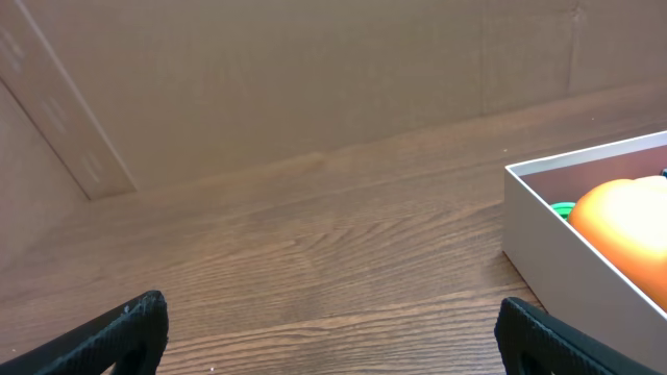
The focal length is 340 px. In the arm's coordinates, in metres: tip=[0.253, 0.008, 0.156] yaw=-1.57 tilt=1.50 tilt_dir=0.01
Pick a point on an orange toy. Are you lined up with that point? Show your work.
Orange toy: pixel (625, 213)
Where the gripper would land, going straight down: below the image
Gap right in the image ~ 0.171 m
Gap up in the image ~ 0.109 m
Image right, in the arm's axes = (cos(yaw), sin(yaw)) = (cos(-1.57), sin(-1.57)) = (0.001, -1.000)
Image up, in the arm's axes = (-sin(yaw), cos(yaw)) = (1.000, 0.001)
Move = gap right * image right + gap up * image up = 0.171 * (0.001, -1.000) + 0.109 * (1.000, 0.001) = (0.109, -0.171) m
Goal = tip + move = (0.253, 0.008) + (0.109, -0.171) = (0.362, -0.163) m
Length of the move = sqrt(0.109**2 + (-0.171)**2) = 0.203 m
Lined up (within 0.02 m)? 0.203 >= 0.02, so no
